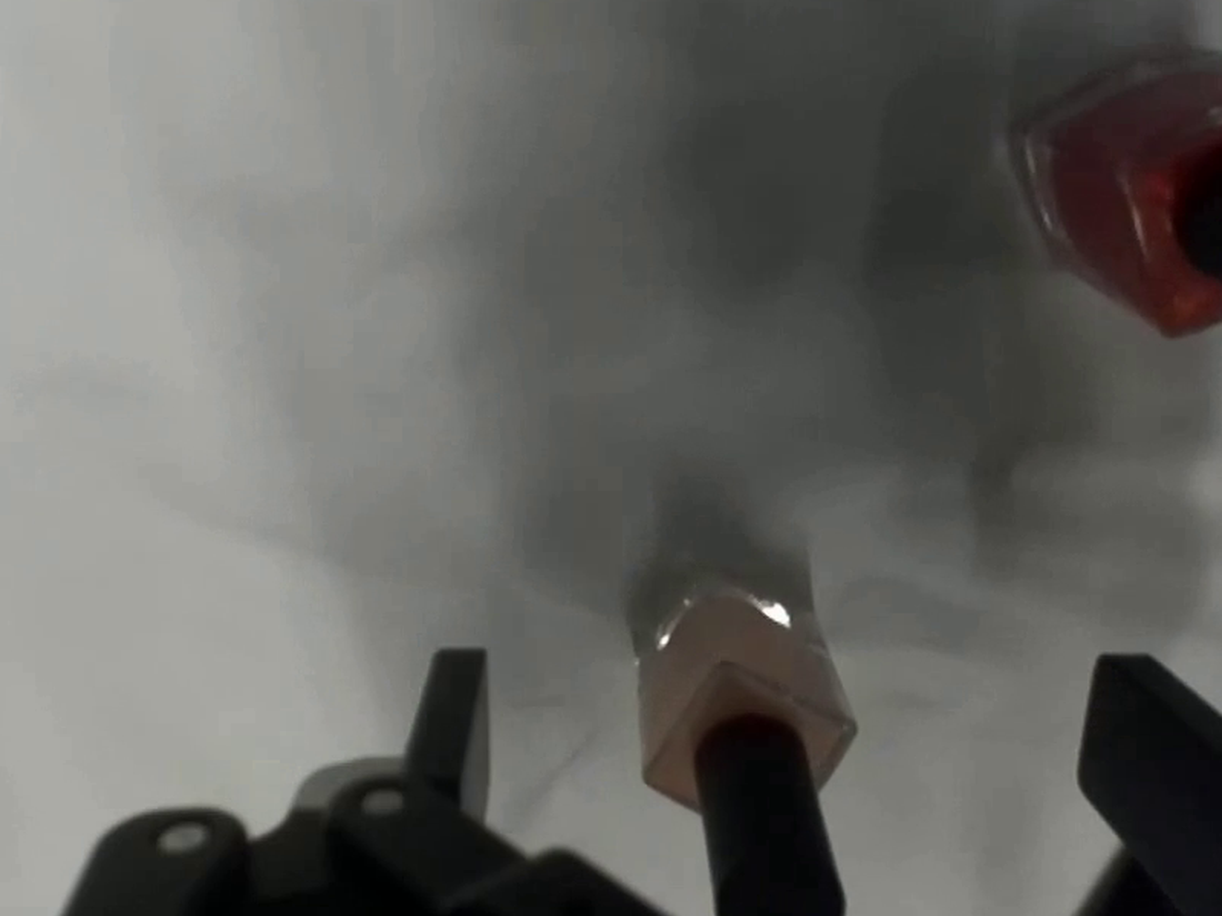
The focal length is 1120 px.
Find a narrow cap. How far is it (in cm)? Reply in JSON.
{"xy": [770, 834], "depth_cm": 15.6}
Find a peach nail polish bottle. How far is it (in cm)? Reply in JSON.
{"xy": [737, 701], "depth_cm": 18.0}
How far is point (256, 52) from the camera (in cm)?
17.6
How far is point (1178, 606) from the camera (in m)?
0.211
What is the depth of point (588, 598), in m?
0.216
